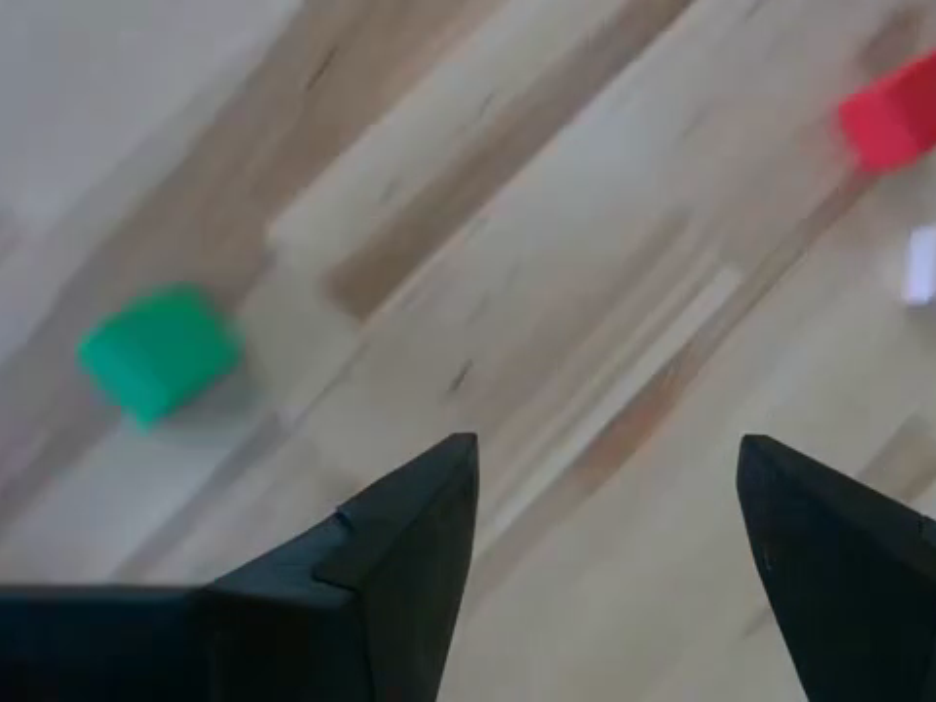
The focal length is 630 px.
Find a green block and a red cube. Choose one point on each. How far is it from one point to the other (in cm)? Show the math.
Green block: pixel (158, 351), depth: about 18.9 cm
Red cube: pixel (903, 106), depth: about 22.1 cm
Gap in the image plane: about 25.7 cm
Depth gap = 22.1 - 18.9 = 3.2 cm
Total distance = sqrt(gap in the image plane^2 + depth gap^2) = sqrt(25.7^2 + 3.2^2) = 25.9 cm
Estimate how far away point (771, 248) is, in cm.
24.6
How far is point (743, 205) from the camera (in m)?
0.24
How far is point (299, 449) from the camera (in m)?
0.22
